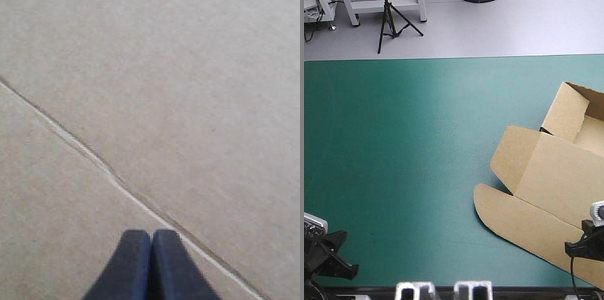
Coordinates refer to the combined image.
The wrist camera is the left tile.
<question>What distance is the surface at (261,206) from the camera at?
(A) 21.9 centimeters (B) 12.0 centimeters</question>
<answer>A</answer>
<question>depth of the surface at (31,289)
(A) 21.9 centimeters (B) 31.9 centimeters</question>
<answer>A</answer>
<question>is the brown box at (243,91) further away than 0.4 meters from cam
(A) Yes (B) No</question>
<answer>B</answer>
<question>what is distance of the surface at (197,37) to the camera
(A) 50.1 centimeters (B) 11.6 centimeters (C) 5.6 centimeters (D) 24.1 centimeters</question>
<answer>D</answer>
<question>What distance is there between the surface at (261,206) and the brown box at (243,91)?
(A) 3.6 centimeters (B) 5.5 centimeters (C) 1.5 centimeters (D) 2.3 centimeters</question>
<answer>B</answer>
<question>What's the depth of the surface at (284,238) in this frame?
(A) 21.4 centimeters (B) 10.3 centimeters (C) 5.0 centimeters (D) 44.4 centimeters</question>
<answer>A</answer>
